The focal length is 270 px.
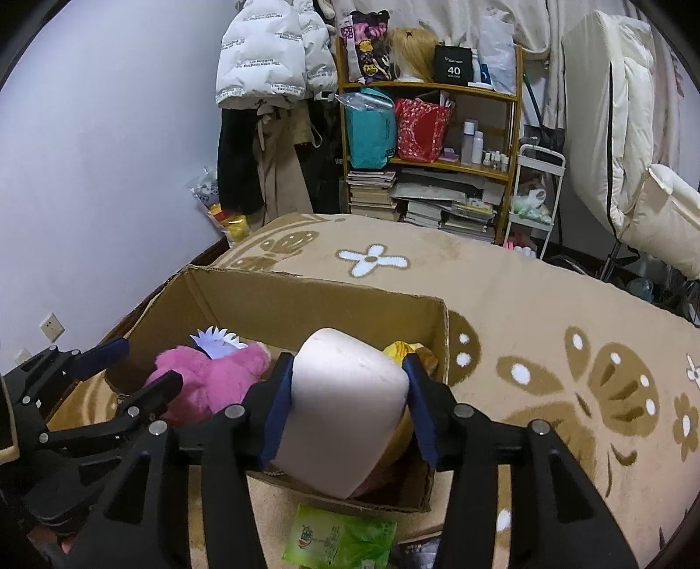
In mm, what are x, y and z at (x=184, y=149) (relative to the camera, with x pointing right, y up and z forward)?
(-712, 610, 896)

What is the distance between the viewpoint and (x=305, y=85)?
2.287 feet

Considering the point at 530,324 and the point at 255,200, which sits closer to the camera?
the point at 530,324

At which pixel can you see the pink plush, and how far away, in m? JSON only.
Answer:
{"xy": [206, 381], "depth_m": 0.175}

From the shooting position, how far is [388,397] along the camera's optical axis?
0.322 feet

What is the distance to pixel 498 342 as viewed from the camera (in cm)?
28.3

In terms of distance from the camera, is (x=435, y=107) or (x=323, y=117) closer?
(x=435, y=107)

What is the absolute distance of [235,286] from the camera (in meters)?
0.236

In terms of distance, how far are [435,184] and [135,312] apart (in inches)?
55.43

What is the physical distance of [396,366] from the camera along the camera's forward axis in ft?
0.352

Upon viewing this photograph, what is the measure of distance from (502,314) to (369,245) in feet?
0.805

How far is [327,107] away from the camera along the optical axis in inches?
39.43

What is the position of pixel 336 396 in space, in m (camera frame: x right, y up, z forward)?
(-0.005, -0.041, 0.099)

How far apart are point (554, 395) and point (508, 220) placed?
89.5 centimetres

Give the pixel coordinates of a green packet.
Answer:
(337, 539)

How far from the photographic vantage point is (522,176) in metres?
0.838

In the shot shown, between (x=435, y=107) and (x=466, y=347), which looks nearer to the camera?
(x=466, y=347)

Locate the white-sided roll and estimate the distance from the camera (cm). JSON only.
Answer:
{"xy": [346, 407], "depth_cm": 9.9}

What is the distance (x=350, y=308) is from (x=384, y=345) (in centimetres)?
5.1

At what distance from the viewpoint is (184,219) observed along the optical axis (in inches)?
40.59
